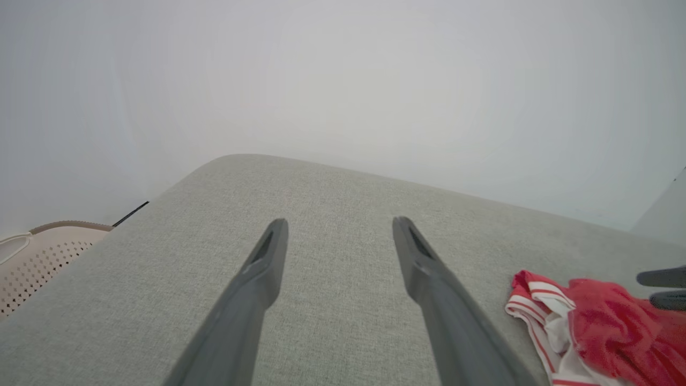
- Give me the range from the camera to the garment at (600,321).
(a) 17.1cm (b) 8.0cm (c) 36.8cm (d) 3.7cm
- a
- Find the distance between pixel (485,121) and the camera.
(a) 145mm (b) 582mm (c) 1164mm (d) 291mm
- b
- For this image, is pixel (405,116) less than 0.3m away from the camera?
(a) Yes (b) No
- b
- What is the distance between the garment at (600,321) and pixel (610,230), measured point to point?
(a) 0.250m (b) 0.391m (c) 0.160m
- b
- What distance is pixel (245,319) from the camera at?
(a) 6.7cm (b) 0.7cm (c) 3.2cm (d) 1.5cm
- a
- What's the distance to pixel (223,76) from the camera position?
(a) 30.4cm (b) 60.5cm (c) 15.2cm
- b
